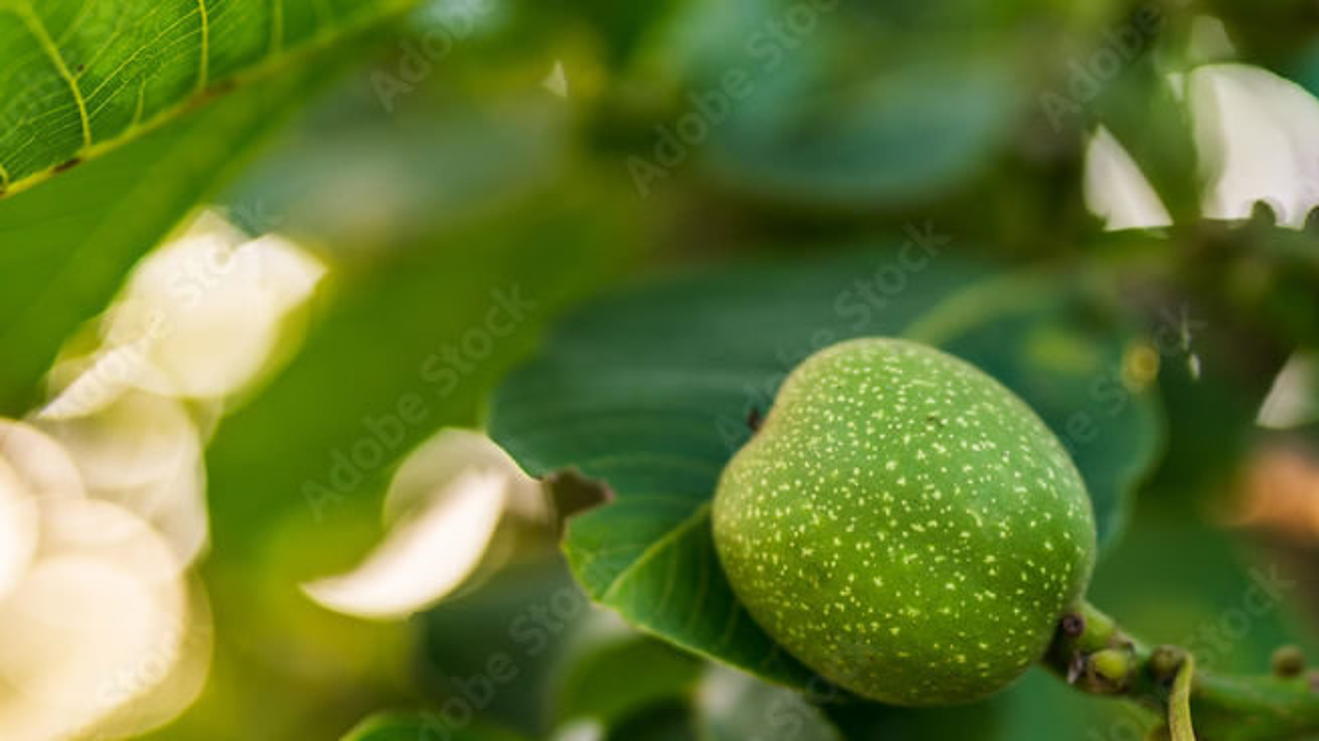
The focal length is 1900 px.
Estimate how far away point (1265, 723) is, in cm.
21.4
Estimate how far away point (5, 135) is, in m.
0.218
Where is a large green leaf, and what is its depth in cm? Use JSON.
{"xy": [729, 369], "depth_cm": 26.2}
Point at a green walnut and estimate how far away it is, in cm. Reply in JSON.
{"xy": [905, 524], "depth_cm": 20.5}
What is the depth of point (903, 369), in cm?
21.4
